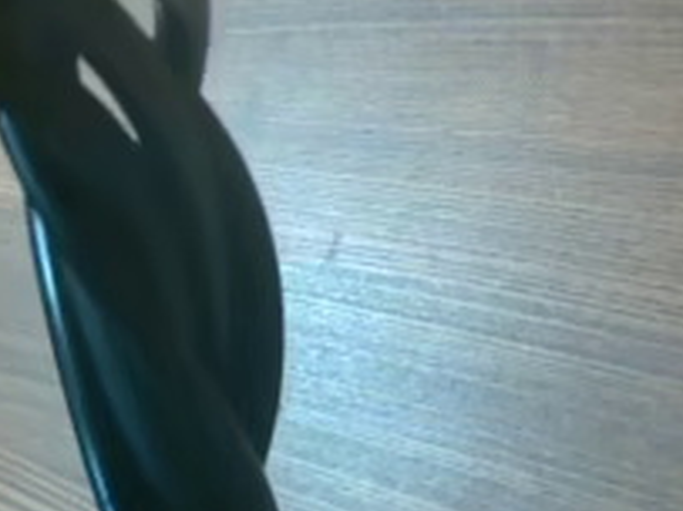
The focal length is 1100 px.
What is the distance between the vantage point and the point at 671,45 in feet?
1.345

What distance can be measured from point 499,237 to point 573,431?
3.10 inches

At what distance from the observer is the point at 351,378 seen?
0.431 m

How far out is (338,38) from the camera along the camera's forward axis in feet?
1.596

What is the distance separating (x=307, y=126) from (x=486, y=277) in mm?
112

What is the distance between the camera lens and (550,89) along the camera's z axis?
1.404 feet

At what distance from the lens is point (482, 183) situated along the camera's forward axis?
0.430 metres

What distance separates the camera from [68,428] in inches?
19.48

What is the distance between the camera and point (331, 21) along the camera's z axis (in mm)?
490

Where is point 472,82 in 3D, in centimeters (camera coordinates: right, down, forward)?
(5.1, -6.9, 44.6)

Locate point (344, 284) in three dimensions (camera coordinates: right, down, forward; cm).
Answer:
(0.0, 1.2, 44.6)

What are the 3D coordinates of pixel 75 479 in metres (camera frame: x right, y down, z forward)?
(-0.121, 0.102, 0.483)

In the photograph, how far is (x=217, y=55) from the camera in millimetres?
519

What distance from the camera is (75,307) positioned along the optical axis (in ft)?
0.266
